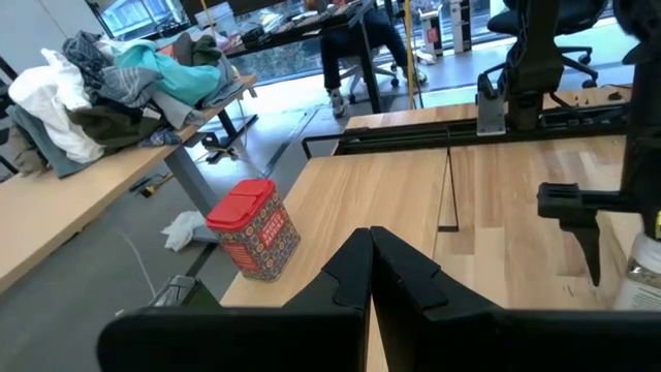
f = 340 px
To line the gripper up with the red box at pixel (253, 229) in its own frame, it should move 8.3 cm left and 8.2 cm down.
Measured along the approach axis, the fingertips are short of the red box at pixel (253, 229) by 17.6 cm.
